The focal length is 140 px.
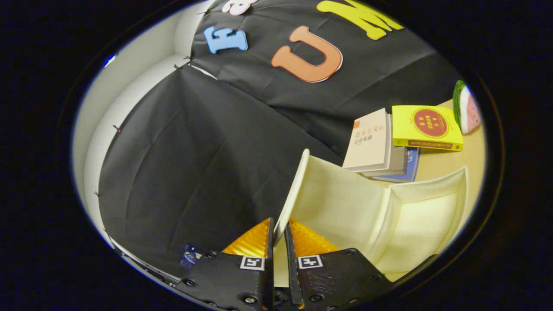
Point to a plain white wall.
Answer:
(142, 56)

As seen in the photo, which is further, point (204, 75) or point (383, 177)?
point (204, 75)

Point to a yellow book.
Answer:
(425, 127)

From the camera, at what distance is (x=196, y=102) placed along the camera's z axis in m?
0.750

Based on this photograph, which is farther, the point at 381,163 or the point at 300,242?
the point at 381,163

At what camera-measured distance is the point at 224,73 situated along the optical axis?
77.1 centimetres

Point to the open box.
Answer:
(425, 216)

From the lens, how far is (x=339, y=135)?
814mm

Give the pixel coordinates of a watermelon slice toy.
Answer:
(466,108)

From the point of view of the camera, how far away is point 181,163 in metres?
0.660

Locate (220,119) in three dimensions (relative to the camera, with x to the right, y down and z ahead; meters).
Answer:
(-0.370, -0.271, 0.772)

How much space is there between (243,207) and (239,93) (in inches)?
33.54

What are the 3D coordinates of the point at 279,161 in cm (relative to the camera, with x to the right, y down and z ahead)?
(-0.7, 2.4, 82.4)

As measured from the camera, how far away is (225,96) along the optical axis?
2.625 feet

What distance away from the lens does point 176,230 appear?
0.532 metres

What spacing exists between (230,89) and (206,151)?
53.0 cm

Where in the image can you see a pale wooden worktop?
[449, 160]

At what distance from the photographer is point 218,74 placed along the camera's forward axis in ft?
2.623

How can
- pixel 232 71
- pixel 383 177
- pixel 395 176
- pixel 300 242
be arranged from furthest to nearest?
1. pixel 232 71
2. pixel 383 177
3. pixel 395 176
4. pixel 300 242

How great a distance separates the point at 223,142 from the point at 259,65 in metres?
0.573

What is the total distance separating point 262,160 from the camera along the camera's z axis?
80.1 cm

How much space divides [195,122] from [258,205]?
70.3cm
